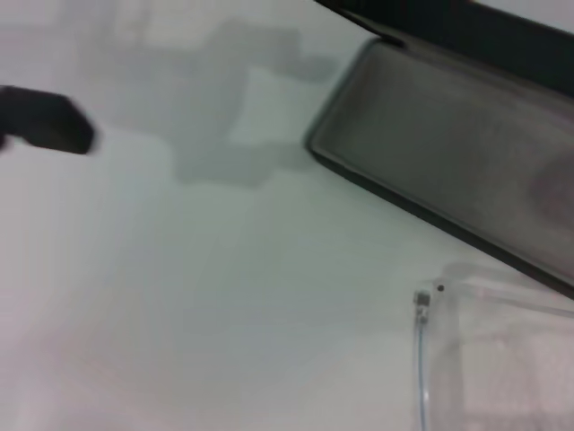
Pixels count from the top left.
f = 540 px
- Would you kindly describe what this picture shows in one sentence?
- A blurry view from above shows a pale surface with a dark-rimmed grey case-like object at the upper right, a clear zippered pouch at the lower right, and dark gripper parts at the edges casting shadows.
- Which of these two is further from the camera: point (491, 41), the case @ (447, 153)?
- The case @ (447, 153)
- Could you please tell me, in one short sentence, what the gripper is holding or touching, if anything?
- The gripper does not appear to be holding or touching anything.
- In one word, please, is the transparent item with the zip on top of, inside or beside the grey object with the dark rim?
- Beside
